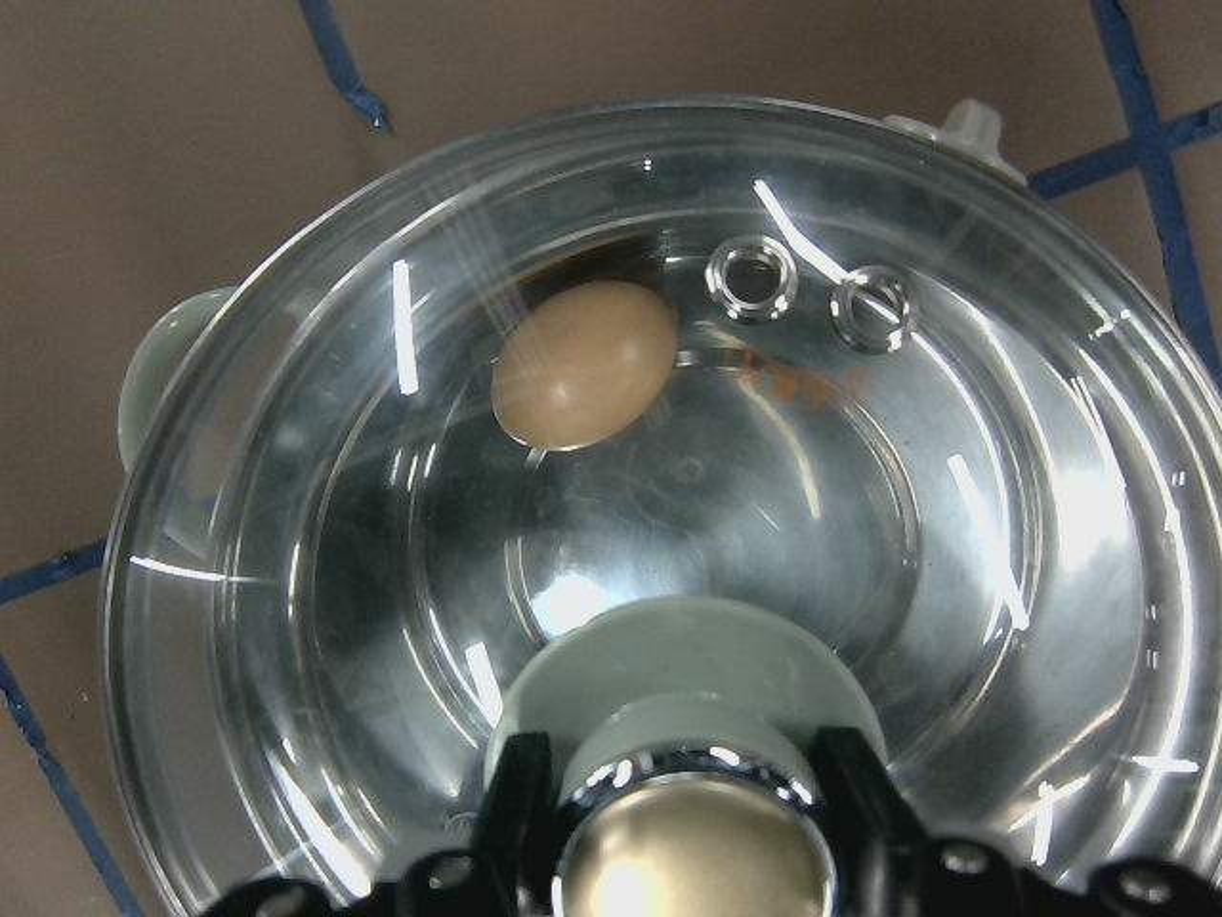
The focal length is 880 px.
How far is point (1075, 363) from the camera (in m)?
0.190
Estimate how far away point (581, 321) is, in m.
0.240
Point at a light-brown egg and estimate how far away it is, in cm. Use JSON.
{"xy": [583, 367], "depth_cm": 24.9}
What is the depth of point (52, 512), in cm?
34.9
